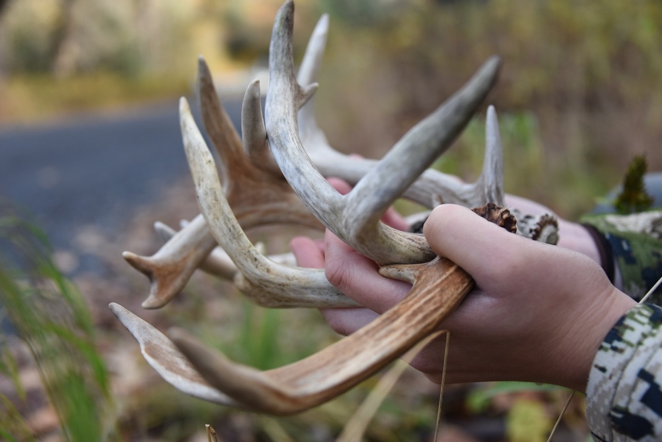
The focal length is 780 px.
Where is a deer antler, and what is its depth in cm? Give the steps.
Pixel: (240, 190)
Edges: (157, 308), (258, 85)
Apparent span = √((258 - 157)² + (308 - 85)²) = 245 px
Physical span ≈ 14.0 cm
Depth = focal length · physical span / apparent span = 780 · 14.0 / 245 = 44.6 cm
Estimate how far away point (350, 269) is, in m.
0.37
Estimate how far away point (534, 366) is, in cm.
34.7
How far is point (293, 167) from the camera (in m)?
0.36
